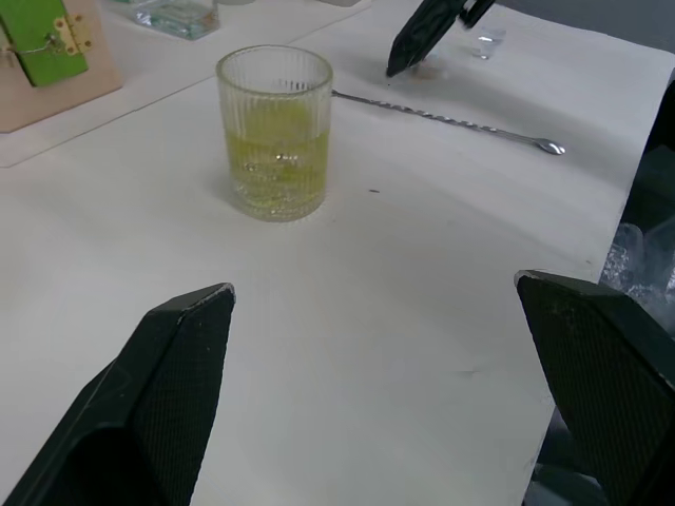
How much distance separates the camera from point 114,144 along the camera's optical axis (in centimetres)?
33.4

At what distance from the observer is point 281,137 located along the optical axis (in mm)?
256

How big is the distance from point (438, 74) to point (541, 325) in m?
0.42

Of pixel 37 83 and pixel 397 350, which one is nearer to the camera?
pixel 397 350

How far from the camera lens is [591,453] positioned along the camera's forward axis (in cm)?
7.2

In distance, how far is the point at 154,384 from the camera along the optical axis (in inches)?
2.44

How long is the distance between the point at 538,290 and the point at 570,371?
18 millimetres

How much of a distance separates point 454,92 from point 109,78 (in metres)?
0.33

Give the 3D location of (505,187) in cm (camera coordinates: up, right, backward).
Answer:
(5.2, 13.4, -33.0)

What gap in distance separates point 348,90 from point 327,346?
0.29 m

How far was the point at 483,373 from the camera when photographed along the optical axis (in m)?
0.22

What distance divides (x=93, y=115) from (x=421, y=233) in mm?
299

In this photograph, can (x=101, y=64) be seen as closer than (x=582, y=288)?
No

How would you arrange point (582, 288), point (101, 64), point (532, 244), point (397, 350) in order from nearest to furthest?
point (582, 288) < point (397, 350) < point (532, 244) < point (101, 64)

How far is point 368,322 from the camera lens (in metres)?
0.24

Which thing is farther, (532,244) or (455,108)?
(455,108)

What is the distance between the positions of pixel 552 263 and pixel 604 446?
0.23 metres

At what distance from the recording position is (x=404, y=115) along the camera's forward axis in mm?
391

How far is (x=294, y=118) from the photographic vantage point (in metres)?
0.25

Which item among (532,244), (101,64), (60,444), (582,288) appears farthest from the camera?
(101,64)

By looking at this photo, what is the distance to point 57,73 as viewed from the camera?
330 mm

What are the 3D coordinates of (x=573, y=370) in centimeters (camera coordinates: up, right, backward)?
(-2.2, 4.5, -7.8)

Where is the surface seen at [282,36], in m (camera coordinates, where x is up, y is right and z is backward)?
(0.258, -0.066, -0.492)
